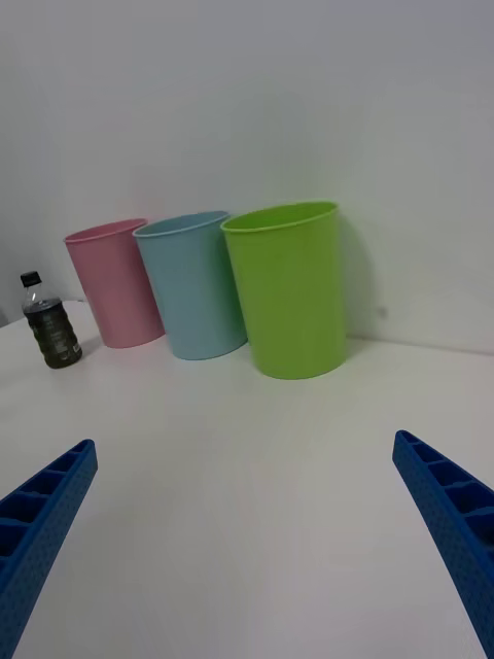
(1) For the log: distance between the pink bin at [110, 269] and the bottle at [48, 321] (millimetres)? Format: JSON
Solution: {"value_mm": 156}
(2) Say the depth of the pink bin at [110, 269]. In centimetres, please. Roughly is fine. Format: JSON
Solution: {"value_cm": 70}
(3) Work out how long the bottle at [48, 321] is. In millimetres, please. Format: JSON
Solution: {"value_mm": 186}
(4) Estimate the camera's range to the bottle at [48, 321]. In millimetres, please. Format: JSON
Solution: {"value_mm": 732}
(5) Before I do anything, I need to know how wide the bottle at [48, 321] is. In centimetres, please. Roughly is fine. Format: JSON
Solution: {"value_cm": 7}
